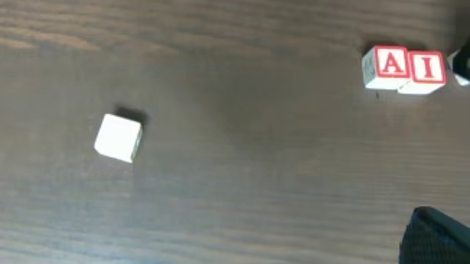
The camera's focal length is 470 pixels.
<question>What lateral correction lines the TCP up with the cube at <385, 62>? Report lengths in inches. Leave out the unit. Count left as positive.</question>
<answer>-7</answer>
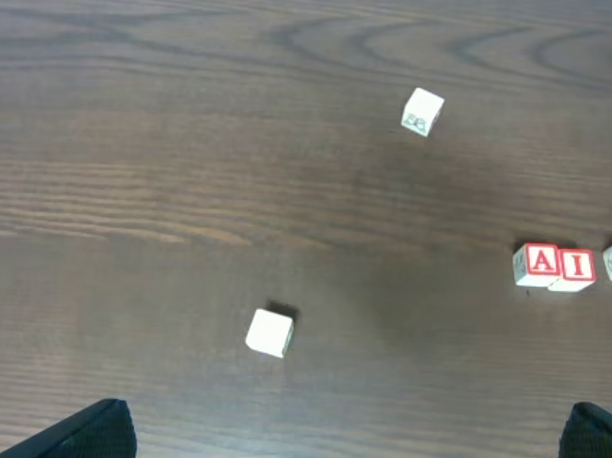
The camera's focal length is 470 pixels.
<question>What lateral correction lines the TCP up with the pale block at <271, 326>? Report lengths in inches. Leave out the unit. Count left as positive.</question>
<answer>+2</answer>
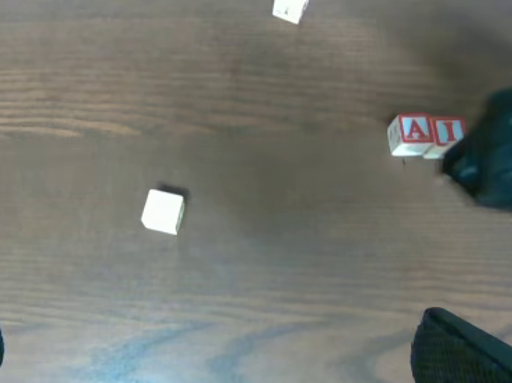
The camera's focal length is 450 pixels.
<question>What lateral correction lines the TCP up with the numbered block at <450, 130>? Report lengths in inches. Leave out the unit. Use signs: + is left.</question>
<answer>-9</answer>
